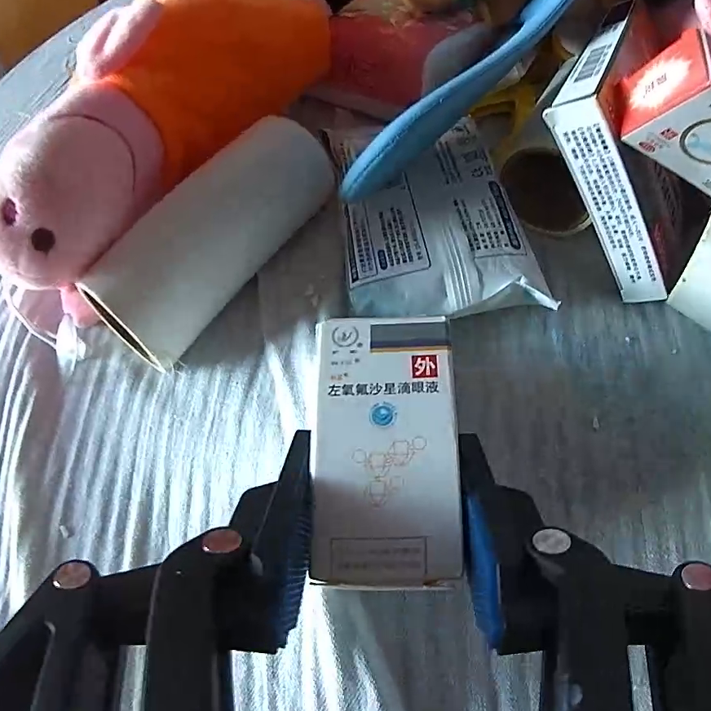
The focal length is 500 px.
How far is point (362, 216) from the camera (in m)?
0.186
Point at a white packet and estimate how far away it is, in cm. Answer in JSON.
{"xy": [439, 244], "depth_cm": 17.7}
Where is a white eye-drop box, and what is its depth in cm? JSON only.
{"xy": [384, 461], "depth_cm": 10.3}
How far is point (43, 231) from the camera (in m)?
0.122
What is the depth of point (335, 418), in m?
0.109
